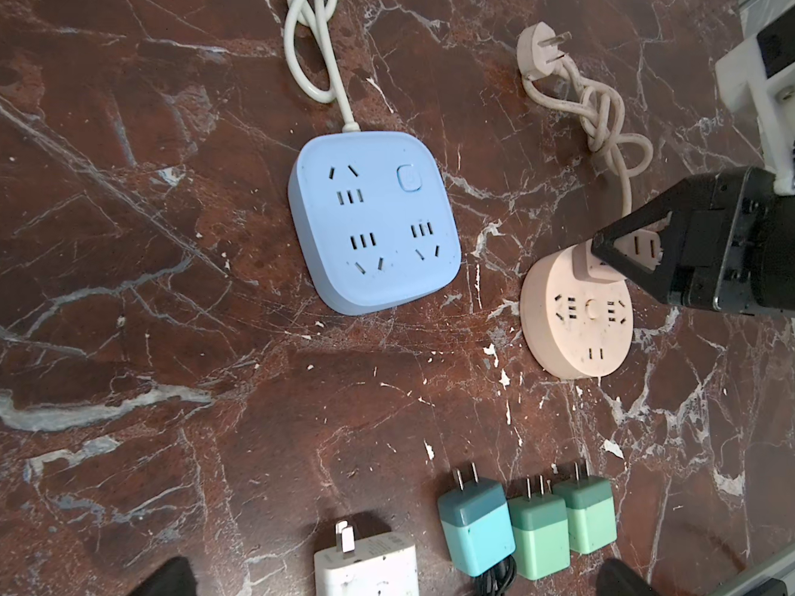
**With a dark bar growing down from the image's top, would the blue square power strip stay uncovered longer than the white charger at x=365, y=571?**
no

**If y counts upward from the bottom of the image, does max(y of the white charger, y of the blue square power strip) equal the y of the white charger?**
no

